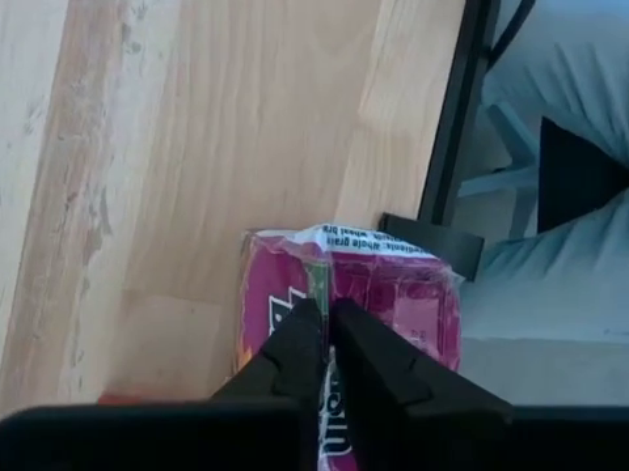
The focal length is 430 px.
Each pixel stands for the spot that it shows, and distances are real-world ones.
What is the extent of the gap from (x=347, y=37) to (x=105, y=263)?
0.503 ft

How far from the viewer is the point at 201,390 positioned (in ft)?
0.669

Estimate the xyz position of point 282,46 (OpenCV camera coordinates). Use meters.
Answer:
(-0.015, -0.086, 0.193)

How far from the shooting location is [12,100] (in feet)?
0.556

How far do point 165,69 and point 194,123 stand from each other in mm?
26

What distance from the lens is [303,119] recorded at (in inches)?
7.85

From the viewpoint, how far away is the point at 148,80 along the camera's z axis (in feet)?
0.595

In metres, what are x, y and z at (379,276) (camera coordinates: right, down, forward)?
(0.017, 0.011, 0.115)

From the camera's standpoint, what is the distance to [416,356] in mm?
74

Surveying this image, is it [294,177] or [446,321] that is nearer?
[446,321]

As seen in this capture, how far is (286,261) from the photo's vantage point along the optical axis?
0.117 metres

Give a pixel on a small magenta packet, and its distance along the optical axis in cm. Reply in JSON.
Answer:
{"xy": [406, 304], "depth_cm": 11.7}

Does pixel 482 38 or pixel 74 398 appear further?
pixel 482 38

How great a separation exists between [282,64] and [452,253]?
12.4cm

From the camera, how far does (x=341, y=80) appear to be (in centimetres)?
20.1

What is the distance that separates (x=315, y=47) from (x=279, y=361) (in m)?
0.166

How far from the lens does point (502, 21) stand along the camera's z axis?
0.220m
